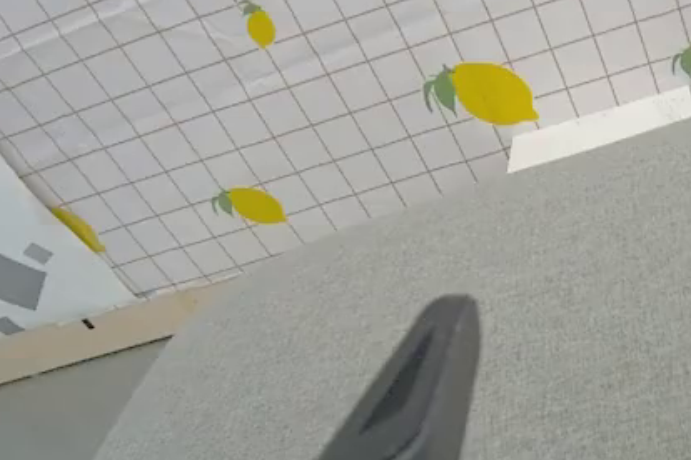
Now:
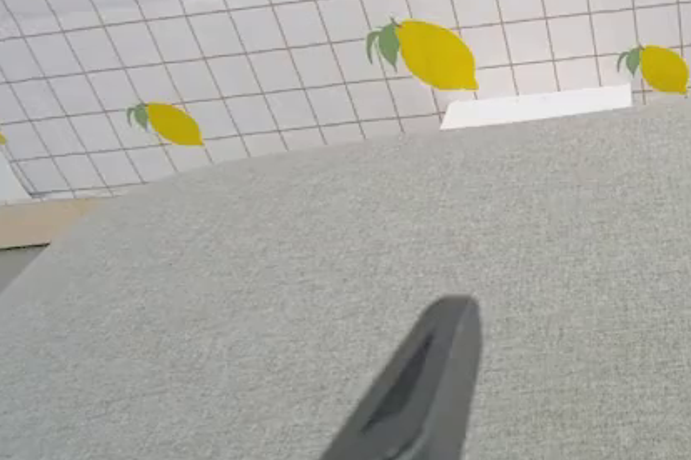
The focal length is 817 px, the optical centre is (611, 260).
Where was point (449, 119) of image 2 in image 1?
[517, 154]
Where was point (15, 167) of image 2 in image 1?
[118, 272]
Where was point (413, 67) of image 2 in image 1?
[472, 109]
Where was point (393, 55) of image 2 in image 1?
[451, 101]
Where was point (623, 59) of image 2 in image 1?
[677, 61]
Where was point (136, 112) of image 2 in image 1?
[219, 200]
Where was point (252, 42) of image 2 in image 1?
[315, 113]
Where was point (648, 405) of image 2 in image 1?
out of view
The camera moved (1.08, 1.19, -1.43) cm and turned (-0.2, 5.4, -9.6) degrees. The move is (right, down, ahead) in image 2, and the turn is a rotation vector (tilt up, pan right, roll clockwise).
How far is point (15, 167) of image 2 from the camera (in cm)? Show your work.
Same point in image 1: (118, 272)
Lens distortion: too large to triangulate
Estimated depth ≈ 103.8 cm
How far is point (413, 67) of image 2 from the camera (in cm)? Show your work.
Same point in image 1: (472, 109)
Lens distortion: small
With the camera's turn undone = (472, 109) rotated by (0.2, -5.4, 9.6) degrees = (420, 75)
Disparity in y = 75 - 67 = 8 px, too small to triangulate
Estimated depth ≈ 95.1 cm
